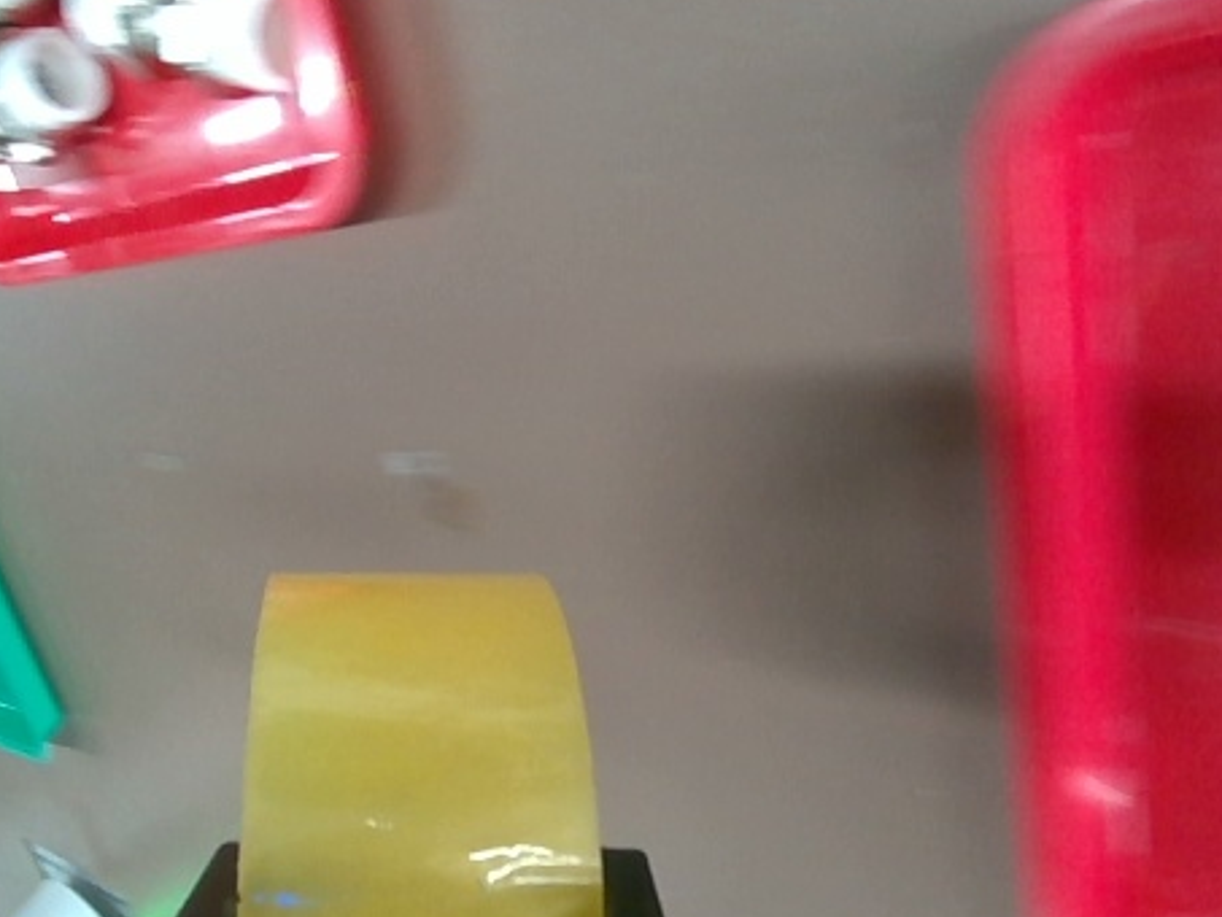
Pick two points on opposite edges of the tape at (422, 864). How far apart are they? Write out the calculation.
Actual size ≈ 4.9 cm
Opposite edges: (241, 872), (600, 872)
Apparent size = 600 - 241 = 359 px
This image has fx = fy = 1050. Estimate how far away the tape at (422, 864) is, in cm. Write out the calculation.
Depth = focal length * actual size / apparent size = 1050 * 4.9 / 359 = 14.3 cm
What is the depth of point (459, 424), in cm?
45.7
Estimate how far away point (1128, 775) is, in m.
0.336
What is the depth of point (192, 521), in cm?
62.9
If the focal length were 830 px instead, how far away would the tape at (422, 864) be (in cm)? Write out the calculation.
Depth = focal length * actual size / apparent size = 830 * 4.9 / 359 = 11.3 cm
